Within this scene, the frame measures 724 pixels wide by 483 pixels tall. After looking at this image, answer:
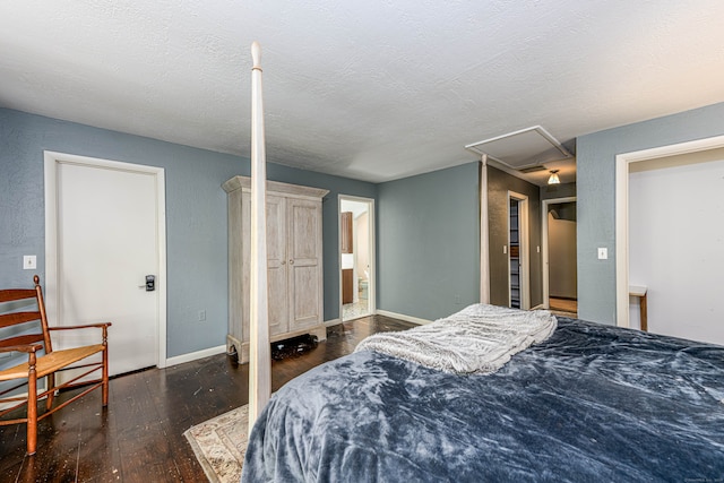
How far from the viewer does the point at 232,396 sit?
7.86 ft

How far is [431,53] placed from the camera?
67.4 inches

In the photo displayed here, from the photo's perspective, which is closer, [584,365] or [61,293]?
[584,365]

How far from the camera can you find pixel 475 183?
3.98 meters

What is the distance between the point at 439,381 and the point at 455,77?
6.15ft

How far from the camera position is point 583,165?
9.74 ft

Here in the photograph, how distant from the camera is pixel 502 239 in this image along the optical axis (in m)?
4.38

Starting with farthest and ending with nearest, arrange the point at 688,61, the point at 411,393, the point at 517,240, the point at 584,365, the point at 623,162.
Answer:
1. the point at 517,240
2. the point at 623,162
3. the point at 688,61
4. the point at 584,365
5. the point at 411,393

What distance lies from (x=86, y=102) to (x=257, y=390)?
8.45ft

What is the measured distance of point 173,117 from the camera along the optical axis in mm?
2477

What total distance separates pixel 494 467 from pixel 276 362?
277cm

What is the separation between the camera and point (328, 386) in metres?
1.14

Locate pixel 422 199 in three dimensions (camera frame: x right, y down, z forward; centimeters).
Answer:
(96, -66, 458)

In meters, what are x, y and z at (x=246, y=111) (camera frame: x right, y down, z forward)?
(-0.97, -1.09, 2.43)

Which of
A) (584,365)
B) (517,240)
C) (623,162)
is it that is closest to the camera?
(584,365)

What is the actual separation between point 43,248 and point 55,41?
1.73m

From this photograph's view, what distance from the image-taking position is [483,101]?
2.29 m

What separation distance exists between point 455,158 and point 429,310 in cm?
225

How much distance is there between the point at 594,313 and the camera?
2.87m

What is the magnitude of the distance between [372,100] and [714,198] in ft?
11.7

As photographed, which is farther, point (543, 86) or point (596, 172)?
point (596, 172)

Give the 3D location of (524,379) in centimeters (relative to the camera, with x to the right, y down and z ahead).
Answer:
(66, 56, 118)
